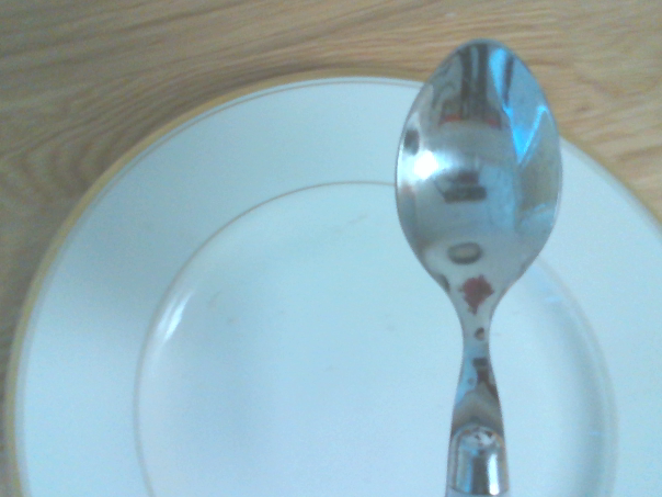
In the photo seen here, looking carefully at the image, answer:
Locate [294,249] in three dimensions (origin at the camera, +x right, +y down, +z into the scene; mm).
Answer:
(-14, 0, 250)

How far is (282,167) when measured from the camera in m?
0.247

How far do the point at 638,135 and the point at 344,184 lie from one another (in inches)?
4.54

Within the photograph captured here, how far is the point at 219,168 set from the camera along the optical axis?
245 millimetres

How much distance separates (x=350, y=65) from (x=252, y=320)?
10.8 centimetres

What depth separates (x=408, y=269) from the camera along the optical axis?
0.250m

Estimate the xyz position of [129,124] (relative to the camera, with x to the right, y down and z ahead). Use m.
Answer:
(-0.080, -0.050, 0.267)

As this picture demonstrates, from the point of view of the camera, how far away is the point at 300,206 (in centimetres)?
25.0

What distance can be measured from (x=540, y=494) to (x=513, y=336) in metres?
0.056

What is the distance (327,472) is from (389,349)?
1.93 inches

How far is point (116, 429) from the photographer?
23.3 centimetres

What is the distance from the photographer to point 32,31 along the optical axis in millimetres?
271

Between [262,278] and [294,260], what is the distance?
0.045 feet

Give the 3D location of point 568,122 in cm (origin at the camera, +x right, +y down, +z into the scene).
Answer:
(9.2, -4.9, 26.0)

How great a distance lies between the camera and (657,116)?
0.260 meters

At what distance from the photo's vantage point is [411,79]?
0.828 ft

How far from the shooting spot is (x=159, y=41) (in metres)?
0.270

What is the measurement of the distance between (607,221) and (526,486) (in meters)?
0.098
